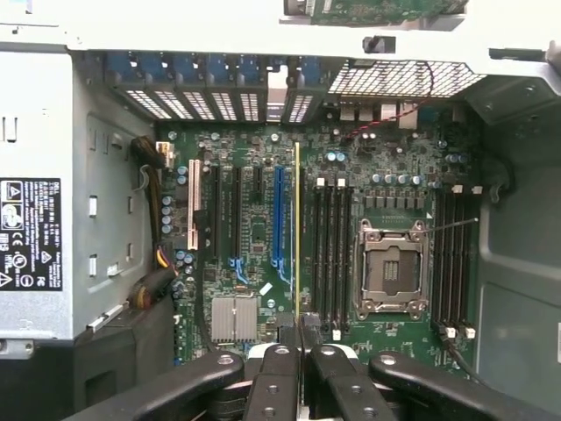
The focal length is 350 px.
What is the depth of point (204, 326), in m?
0.339
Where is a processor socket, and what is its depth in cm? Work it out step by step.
Position in the image: (392, 259)
Endpoints: (391, 231), (391, 311)
Span in the image = 311 - 231 = 80 px
Physical span ≈ 8.2 cm
Distance from the camera = focal length · physical span / span in the image = 350 · 8.2 / 80 = 35.9 cm
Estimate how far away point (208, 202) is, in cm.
34.1
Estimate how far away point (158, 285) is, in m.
0.278
